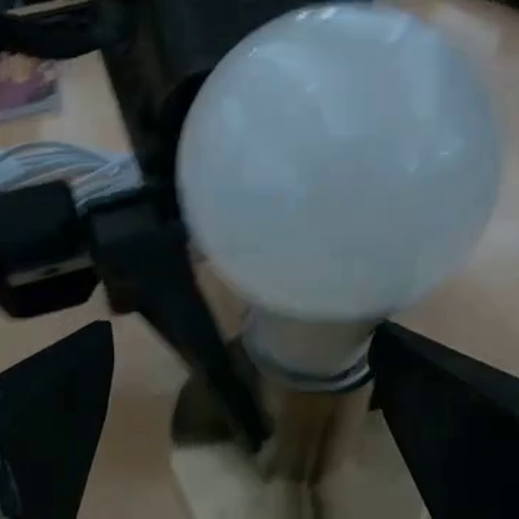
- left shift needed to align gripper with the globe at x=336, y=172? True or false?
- false
